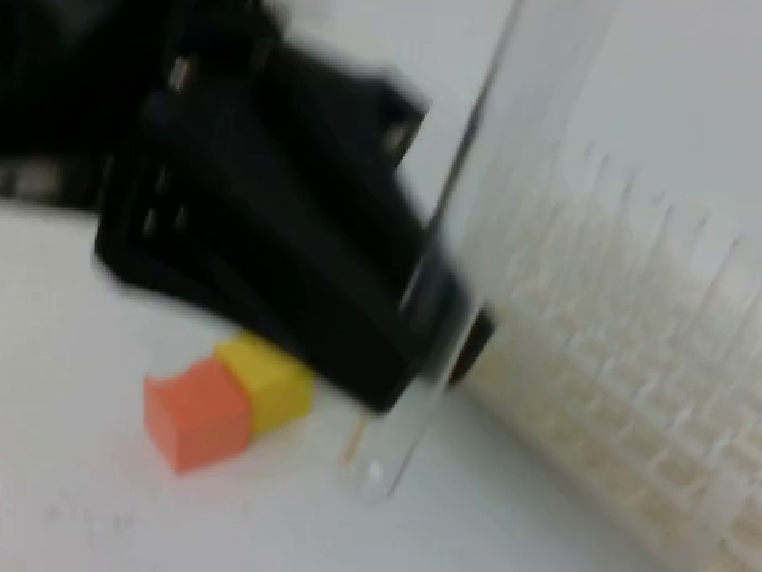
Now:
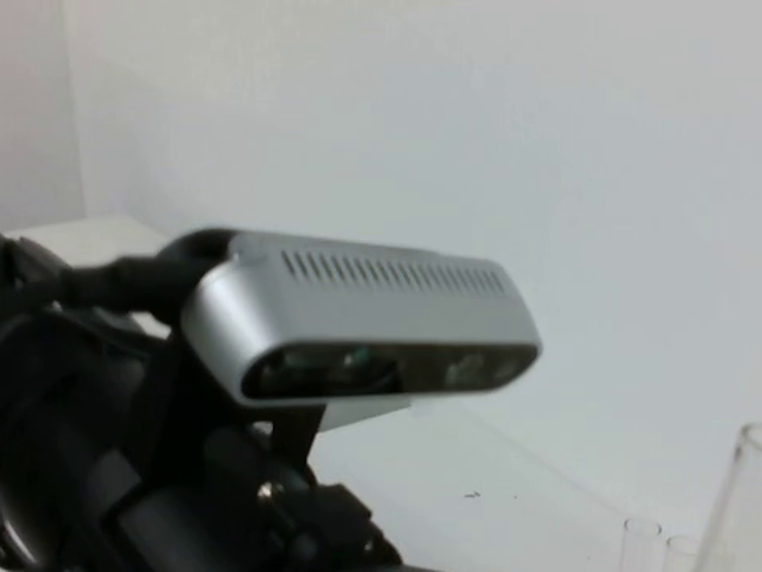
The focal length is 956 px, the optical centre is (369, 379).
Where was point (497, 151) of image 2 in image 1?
out of view
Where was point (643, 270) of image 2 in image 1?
out of view
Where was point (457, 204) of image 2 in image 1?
out of view
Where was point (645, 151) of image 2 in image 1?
out of view
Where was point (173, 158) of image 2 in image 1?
out of view
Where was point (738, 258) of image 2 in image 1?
out of view
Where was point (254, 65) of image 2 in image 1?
out of view
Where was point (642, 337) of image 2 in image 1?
out of view
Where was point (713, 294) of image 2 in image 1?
out of view
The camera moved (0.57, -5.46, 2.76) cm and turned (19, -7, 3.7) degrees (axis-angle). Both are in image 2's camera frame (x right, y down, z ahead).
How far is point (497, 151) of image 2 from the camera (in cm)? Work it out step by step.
In image 1: out of view, so can't triangulate
Estimated depth ≈ 65.8 cm
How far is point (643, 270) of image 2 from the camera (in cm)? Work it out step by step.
In image 1: out of view, so can't triangulate
Estimated depth ≈ 58.9 cm
